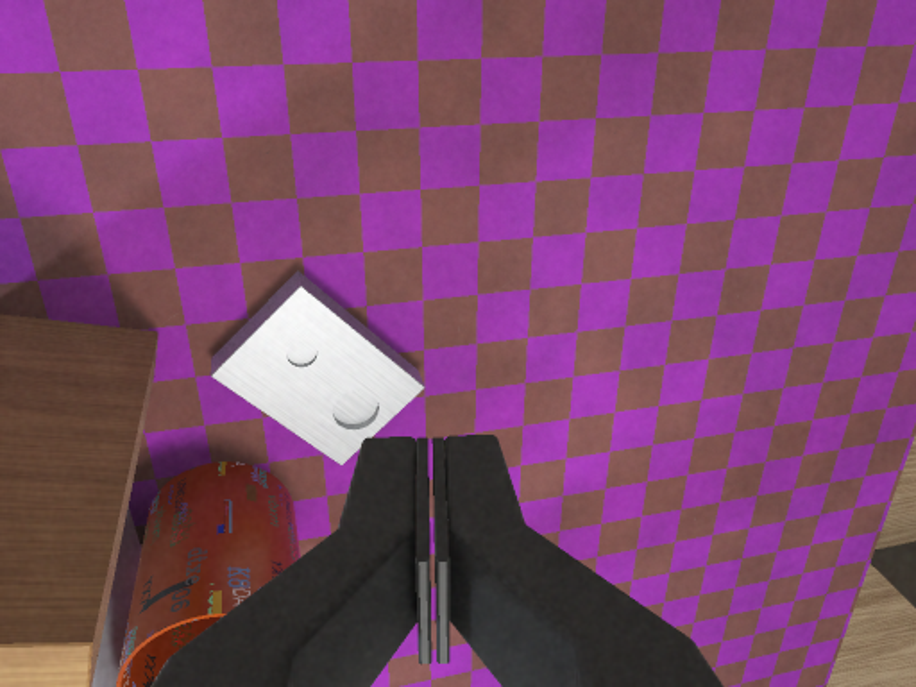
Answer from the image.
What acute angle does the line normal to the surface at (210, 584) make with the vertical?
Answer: 89°.
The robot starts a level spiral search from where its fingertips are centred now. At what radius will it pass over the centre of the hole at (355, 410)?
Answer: 168 mm.
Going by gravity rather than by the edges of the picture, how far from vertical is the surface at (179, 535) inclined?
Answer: 1°.
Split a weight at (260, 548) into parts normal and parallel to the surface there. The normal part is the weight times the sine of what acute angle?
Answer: 1°.
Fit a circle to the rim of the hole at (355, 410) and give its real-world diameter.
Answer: 29 mm.
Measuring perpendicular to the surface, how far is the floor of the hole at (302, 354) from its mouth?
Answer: 4 mm.
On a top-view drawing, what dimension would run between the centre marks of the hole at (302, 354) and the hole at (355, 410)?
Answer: 52 mm.
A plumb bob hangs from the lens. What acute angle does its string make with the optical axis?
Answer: 31°.
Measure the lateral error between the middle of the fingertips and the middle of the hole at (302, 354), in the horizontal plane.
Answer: 125 mm.
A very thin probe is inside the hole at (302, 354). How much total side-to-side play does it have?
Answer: 18 mm.
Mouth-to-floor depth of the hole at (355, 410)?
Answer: 6 mm.
